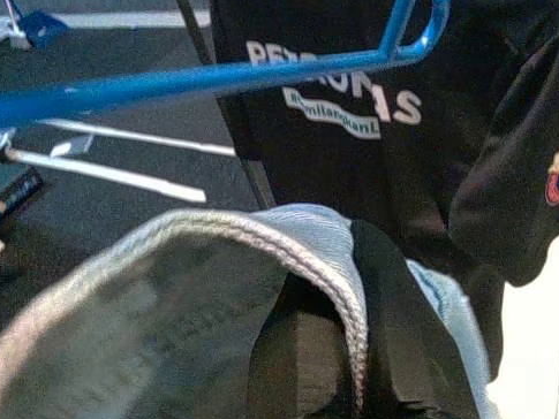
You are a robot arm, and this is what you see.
### Depth of the black printed T-shirt @ column 455, row 114 from the viewer?
approx. 40.9 centimetres

### Depth to the spot at column 241, row 56, please.
approx. 58.7 centimetres

### depth from camera for the spot at column 470, row 97
approx. 38.9 centimetres

